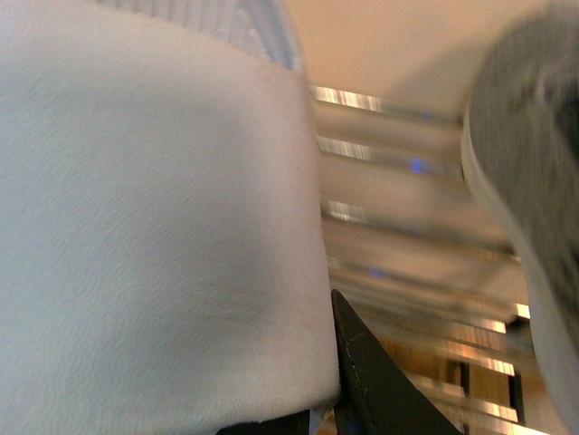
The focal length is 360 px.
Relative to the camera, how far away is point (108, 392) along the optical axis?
0.056 metres

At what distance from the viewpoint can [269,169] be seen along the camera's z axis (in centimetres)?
7.5

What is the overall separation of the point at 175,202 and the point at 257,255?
0.018 m

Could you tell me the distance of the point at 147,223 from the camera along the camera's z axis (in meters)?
0.063

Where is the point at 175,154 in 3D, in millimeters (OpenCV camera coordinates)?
(-22, -13, 68)

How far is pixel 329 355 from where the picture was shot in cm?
7.3

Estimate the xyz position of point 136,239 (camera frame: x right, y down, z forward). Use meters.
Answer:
(-0.027, 0.003, 0.062)

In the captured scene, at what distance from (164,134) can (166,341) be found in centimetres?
3.8

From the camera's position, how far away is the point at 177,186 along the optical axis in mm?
67

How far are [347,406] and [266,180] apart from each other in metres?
0.049

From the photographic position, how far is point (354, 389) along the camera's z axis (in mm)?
68

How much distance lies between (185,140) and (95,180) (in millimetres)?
18

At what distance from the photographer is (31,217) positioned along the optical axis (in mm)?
61

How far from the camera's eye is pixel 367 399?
0.063m

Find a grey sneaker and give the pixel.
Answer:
[535,173]
